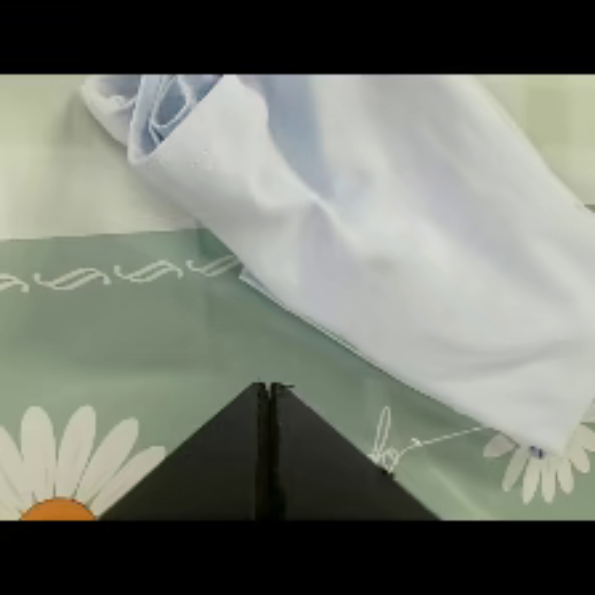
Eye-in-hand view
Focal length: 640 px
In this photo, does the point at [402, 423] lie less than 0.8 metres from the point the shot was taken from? Yes
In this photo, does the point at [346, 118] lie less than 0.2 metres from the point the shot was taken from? No
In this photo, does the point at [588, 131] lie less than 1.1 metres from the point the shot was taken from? Yes
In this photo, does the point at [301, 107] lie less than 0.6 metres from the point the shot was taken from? Yes
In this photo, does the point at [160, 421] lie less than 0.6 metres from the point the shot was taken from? Yes
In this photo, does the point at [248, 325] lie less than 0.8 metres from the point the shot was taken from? Yes
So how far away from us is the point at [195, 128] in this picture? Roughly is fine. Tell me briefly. 0.31 metres from the camera.
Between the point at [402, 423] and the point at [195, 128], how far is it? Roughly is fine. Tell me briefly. I'd say 0.20 metres.
